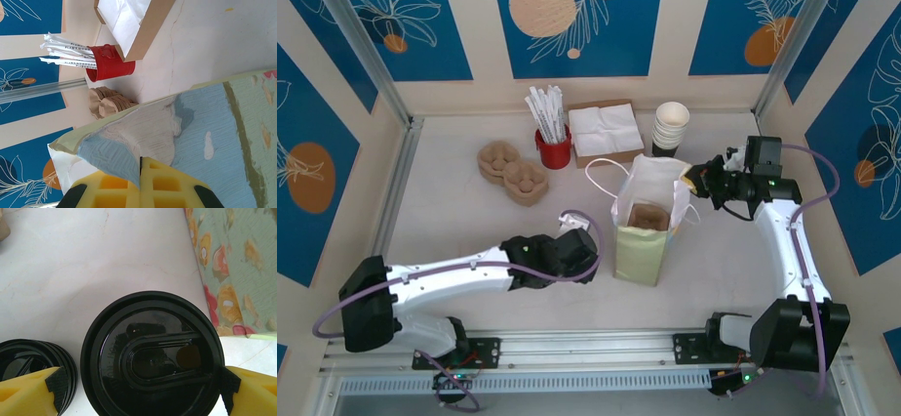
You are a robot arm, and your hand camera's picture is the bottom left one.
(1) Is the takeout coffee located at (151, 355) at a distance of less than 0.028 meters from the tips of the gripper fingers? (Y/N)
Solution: Y
